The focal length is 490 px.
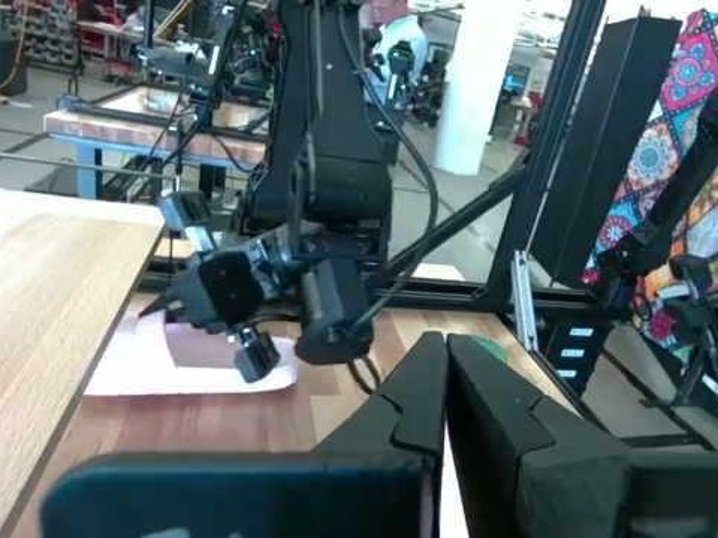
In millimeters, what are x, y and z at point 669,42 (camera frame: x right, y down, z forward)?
(1634, -1196, 2386)

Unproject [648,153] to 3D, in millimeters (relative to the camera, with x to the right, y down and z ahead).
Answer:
(1636, -657, 2578)

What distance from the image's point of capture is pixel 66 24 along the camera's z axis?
15.590ft

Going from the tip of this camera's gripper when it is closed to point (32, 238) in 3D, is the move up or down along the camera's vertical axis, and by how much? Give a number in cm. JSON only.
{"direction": "up", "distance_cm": 4.4}

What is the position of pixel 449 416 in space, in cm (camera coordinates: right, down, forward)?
(1.7, 2.8, 9.1)

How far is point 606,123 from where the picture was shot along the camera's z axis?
2535mm

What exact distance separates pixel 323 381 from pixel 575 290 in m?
0.54

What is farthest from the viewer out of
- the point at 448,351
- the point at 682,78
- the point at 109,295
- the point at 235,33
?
the point at 682,78

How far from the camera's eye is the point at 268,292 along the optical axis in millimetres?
420

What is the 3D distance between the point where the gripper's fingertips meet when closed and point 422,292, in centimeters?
66.6

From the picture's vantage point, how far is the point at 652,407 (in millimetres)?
2167

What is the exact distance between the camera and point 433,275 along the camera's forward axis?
0.82m

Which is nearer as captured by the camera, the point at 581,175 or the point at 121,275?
the point at 121,275

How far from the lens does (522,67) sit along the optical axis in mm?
4415

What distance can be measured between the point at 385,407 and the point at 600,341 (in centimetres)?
86.5

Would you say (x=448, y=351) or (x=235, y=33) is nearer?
(x=448, y=351)

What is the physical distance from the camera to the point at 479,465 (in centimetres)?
7.6

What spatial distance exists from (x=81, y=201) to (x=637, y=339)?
288.7 cm

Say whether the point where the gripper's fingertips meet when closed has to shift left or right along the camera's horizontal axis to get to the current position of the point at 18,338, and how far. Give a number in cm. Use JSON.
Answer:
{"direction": "left", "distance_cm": 20.6}

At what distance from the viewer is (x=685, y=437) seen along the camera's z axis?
6.533ft

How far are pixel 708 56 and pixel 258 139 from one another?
2190 millimetres

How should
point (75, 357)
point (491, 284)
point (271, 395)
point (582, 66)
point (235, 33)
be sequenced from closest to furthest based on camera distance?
point (75, 357), point (271, 395), point (582, 66), point (491, 284), point (235, 33)

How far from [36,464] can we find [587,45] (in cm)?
70.2

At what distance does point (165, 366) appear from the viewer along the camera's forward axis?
0.51 metres

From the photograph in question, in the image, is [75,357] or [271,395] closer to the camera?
[75,357]

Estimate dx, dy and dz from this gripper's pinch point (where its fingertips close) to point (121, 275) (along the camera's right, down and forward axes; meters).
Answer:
(-0.193, -0.015, 0.263)

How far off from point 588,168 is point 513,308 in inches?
89.81
